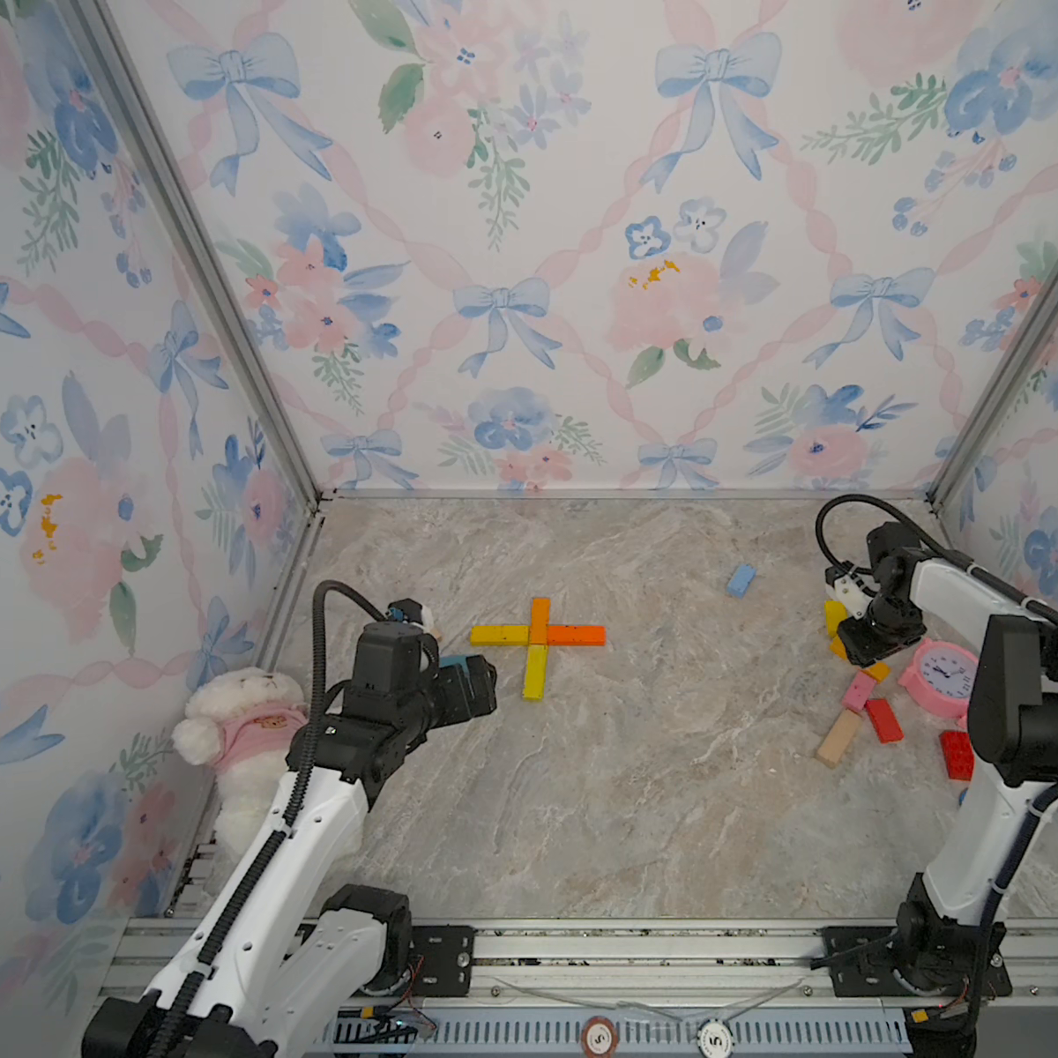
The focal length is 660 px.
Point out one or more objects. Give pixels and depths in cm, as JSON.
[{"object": "red-orange long block", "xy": [557, 634], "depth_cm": 102.3}, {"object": "amber orange long block", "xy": [542, 618], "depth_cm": 105.2}]
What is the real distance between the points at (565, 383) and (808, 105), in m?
0.491
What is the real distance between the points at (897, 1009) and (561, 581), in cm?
71.1
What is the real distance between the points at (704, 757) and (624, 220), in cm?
74.2
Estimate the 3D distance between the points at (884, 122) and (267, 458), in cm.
102.1
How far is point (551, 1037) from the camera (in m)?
0.713
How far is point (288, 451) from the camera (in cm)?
115.3
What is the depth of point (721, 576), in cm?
111.2
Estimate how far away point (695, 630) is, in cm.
104.1
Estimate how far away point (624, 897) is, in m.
0.802
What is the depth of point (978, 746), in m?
0.575
